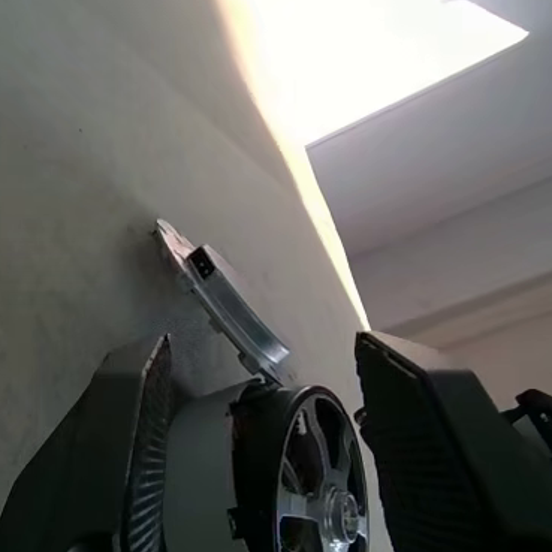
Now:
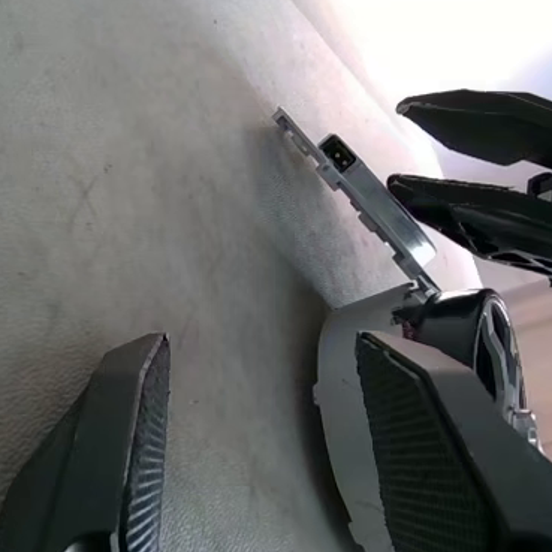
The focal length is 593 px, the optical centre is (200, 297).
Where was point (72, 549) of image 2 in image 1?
on the gripper
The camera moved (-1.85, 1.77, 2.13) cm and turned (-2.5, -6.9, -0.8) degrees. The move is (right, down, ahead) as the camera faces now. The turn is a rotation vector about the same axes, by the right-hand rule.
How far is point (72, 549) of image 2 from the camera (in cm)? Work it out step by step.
Match in image 1: it moves with the camera, so can't triangulate
Estimated depth ~ 6.2 cm
